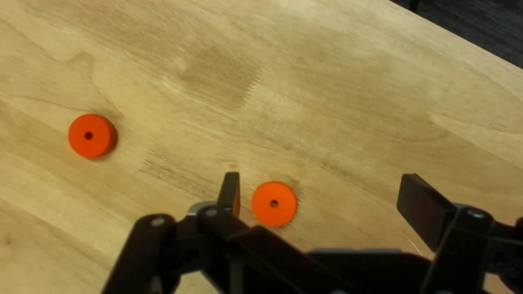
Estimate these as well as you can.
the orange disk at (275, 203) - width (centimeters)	3.7
